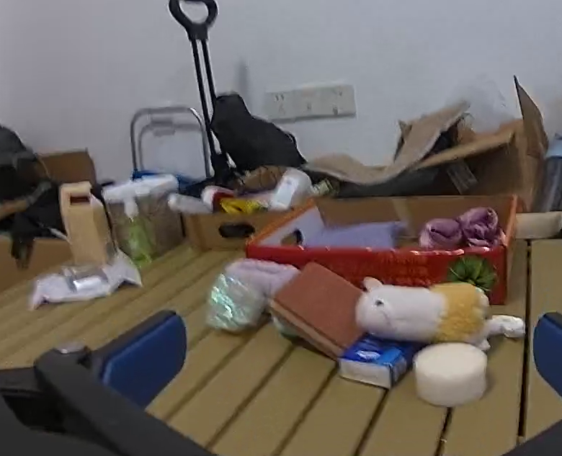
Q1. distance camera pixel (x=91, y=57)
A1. approximately 170 centimeters

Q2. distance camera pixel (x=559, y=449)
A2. approximately 6 centimeters

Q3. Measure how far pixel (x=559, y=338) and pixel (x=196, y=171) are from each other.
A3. approximately 158 centimeters

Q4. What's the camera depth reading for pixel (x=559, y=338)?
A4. approximately 11 centimeters

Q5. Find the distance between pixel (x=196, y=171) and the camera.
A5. approximately 164 centimeters

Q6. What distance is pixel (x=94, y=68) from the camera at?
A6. approximately 170 centimeters

